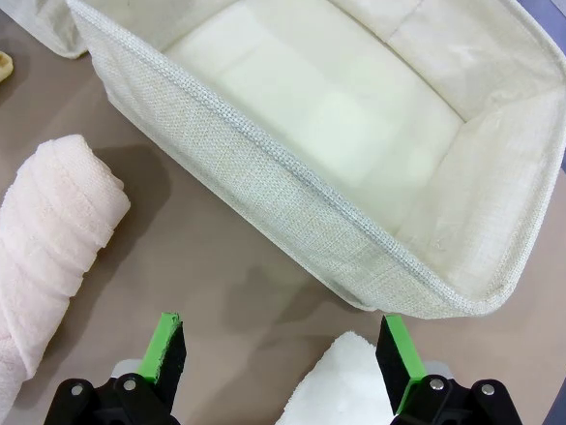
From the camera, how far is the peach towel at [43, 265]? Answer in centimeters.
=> 16.6 centimeters
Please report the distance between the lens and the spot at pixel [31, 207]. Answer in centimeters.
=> 16.2 centimeters
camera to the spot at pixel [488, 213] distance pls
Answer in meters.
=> 0.182 meters
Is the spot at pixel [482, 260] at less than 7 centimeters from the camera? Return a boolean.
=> false
